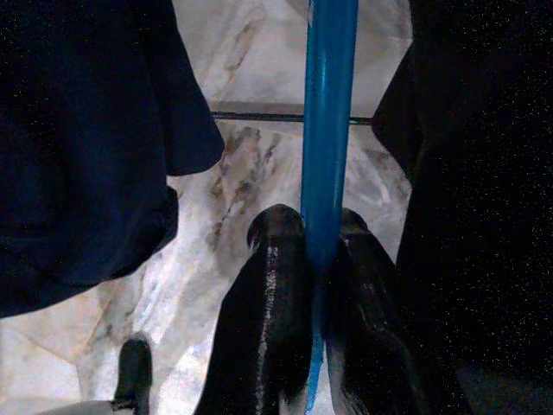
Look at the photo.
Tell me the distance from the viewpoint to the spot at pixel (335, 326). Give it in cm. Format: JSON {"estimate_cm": 7.2}
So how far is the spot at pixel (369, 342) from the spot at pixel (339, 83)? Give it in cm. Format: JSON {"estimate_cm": 4.7}
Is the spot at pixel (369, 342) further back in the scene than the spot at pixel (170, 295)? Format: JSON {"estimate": false}
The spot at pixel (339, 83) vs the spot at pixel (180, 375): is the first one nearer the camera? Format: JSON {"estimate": true}
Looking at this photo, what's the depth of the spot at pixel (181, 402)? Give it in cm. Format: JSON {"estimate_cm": 69.5}
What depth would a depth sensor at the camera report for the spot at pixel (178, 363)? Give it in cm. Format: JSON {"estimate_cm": 71.2}
